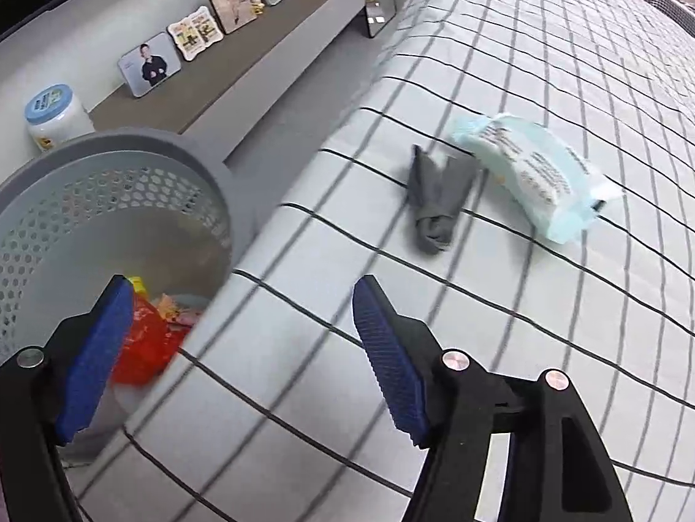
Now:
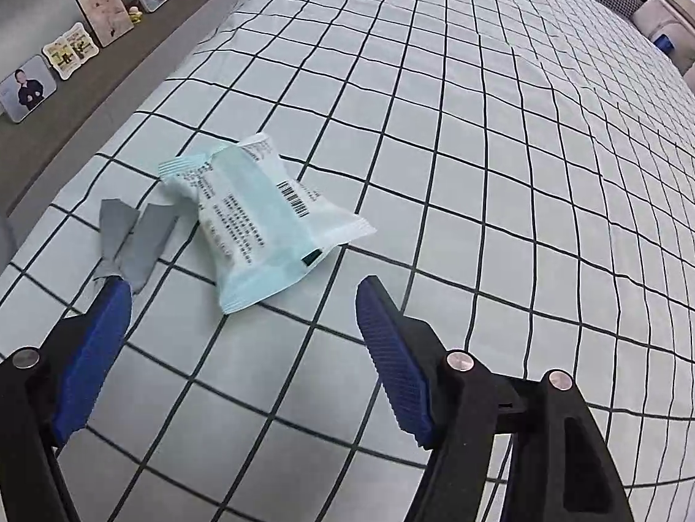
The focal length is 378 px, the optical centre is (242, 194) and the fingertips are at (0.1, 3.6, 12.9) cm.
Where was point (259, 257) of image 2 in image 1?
[564, 203]
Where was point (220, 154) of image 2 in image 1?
[503, 121]
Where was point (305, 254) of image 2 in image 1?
[593, 205]
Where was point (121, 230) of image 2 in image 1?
[434, 176]
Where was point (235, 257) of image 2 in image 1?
[554, 201]
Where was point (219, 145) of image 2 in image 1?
[478, 117]
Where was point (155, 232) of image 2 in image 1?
[460, 182]
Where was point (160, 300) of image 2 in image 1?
[472, 243]
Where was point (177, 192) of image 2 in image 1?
[467, 150]
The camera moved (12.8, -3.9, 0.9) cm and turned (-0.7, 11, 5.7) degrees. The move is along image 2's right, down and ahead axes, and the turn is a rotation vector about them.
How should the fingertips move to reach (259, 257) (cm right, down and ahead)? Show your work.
In image 1: (564, 203)
Lens distortion: too large to triangulate
Depth by eye ≈ 15.7 cm
Right of the camera = (x - centre x) * depth / focal length = (259 - 242) * 15.7 / 378 = 0.7 cm
Down from the camera = (y - centre y) * depth / focal length = (257 - 194) * 15.7 / 378 = 2.6 cm
Offset = (right, down, depth) - fingertips = (0.7, 2.6, 15.7) - (0.1, 3.6, 12.9) = (0.6, -1.0, 2.8) cm
Between the fingers? no
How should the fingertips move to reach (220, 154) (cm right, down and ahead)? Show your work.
In image 1: (503, 121)
Lens distortion: too large to triangulate
Depth by eye ≈ 19.9 cm
Right of the camera = (x - centre x) * depth / focal length = (220 - 242) * 19.9 / 378 = -1.2 cm
Down from the camera = (y - centre y) * depth / focal length = (154 - 194) * 19.9 / 378 = -2.1 cm
Offset = (right, down, depth) - fingertips = (-1.2, -2.1, 19.9) - (0.1, 3.6, 12.9) = (-1.3, -5.7, 7.0) cm
Between the fingers? no
